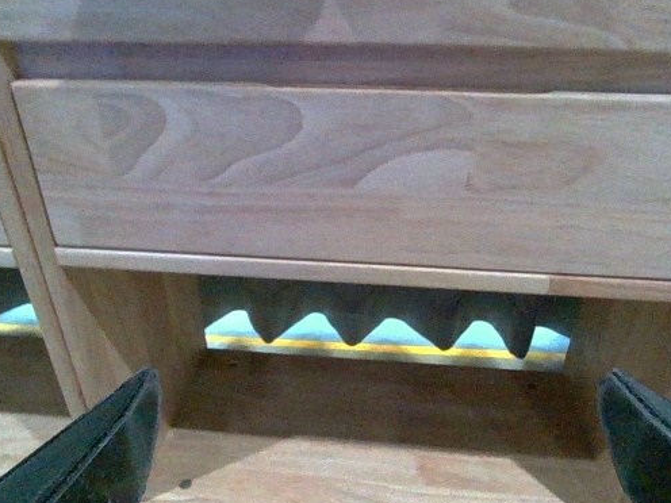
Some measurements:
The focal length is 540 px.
Input: How distant is the surface at column 305, row 134 from the surface at column 157, row 14?
Output: roughly 11.8 cm
Input: How distant is the surface at column 590, row 287 from the surface at column 64, row 388?
Output: roughly 49.1 cm
Input: How distant is the surface at column 502, row 356 from the surface at column 265, row 368?
Output: roughly 37.2 cm
